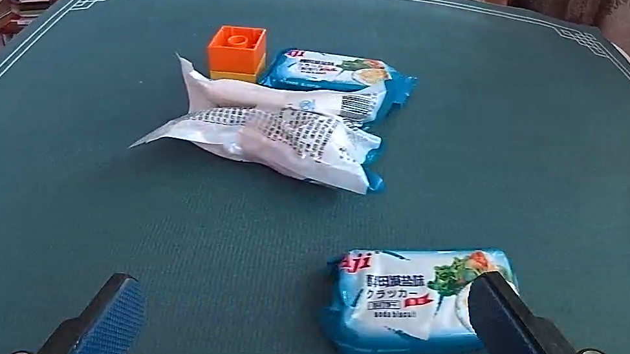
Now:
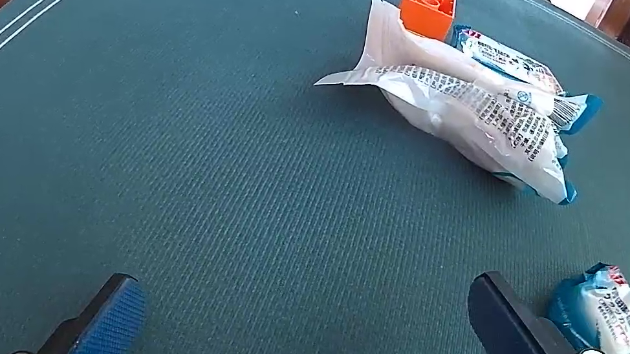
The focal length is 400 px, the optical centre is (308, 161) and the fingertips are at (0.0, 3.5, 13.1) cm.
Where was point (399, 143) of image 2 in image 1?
[220, 175]
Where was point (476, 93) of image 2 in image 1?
[260, 116]
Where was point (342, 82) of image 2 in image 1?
[145, 141]
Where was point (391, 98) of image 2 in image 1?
[192, 141]
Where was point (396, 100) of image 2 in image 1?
[194, 142]
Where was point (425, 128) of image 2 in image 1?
[233, 157]
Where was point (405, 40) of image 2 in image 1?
[201, 87]
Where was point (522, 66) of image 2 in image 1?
[347, 68]
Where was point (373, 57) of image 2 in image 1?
[191, 106]
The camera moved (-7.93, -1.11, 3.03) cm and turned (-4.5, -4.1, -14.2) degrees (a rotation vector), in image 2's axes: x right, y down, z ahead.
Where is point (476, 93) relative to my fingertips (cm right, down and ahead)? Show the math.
In image 1: (260, 116)
Lens distortion: too large to triangulate
Estimated depth ≈ 17.1 cm
Right of the camera ≈ 7.7 cm
Down from the camera ≈ -3.1 cm
From the fingertips = (right, down, depth) - fingertips = (7.7, -3.1, 17.1) - (0.0, 3.5, 13.1) = (7.7, -6.6, 4.0) cm
Between the fingers? no
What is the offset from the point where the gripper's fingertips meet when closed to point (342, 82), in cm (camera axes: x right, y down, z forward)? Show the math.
In image 1: (145, 141)
Lens distortion: small
Corrected for the turn = (145, 141) rotated by (4.5, 4.1, 14.2) degrees = (189, 75)
Shift in x = 189 - 342 = -153 px
Pixels from centre = 189 - 308 = -119 px
Depth = (focal length × move right - pixels from centre × move ahead) / shift = (400 × (-7.93) - (-119) × 3.03) / (-153) = (-3172 - (-360.57)) / (-153) = -2811.43 / (-153) = 18.4 cm
Right of the camera = (x - centre x) × depth / focal length = (342 - 308) × 18.4 / 400 = 1.6 cm
Down from the camera = (y - centre y) × depth / focal length = (82 - 161) × 18.4 / 400 = -3.6 cm
From the fingertips = (right, down, depth) - fingertips = (1.6, -3.6, 18.4) - (0.0, 3.5, 13.1) = (1.6, -7.1, 5.3) cm
Between the fingers? no
